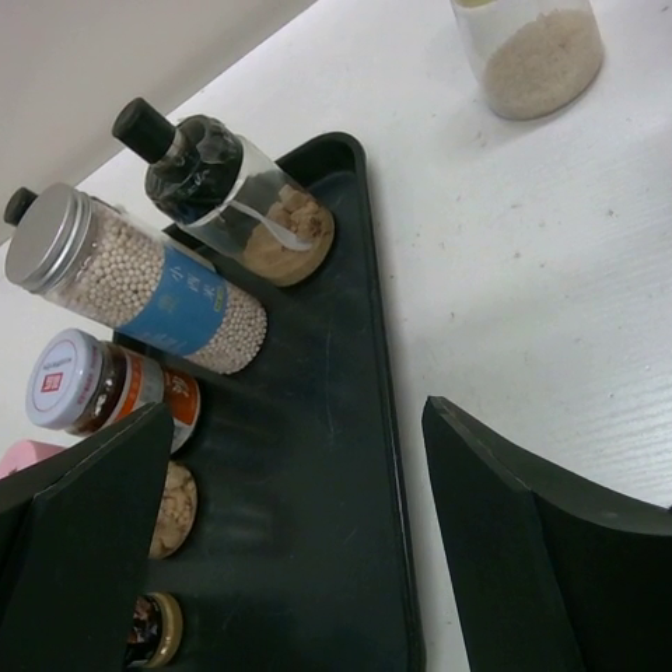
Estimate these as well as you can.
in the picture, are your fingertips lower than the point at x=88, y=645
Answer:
No.
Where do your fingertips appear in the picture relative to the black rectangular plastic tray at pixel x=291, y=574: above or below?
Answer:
In the picture, the fingertips are above the black rectangular plastic tray at pixel x=291, y=574.
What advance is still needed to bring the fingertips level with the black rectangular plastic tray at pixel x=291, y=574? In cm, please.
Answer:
I'd say 1.2 cm.
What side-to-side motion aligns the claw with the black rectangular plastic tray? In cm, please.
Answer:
Approximately 0.7 cm left.
